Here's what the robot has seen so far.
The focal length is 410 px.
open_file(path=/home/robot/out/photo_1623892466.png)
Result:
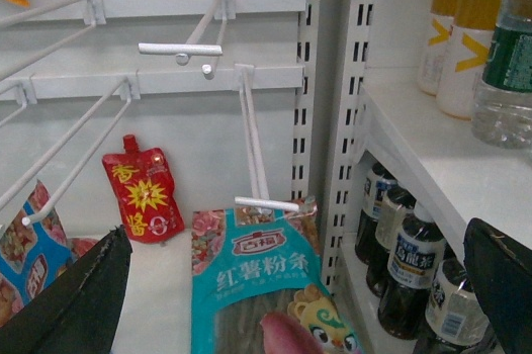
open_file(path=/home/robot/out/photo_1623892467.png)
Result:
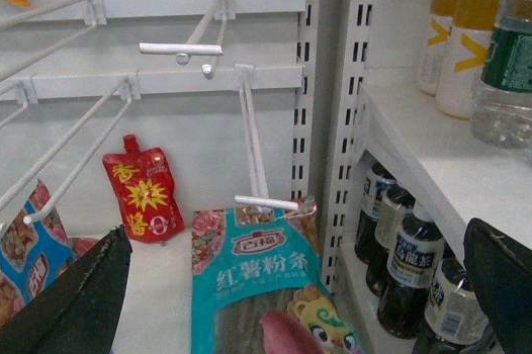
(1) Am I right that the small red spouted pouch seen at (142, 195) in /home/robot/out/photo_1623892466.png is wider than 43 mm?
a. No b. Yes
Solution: b. Yes
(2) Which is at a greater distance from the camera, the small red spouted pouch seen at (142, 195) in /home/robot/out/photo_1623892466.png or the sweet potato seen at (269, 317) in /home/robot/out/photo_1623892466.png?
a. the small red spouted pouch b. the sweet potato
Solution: a. the small red spouted pouch
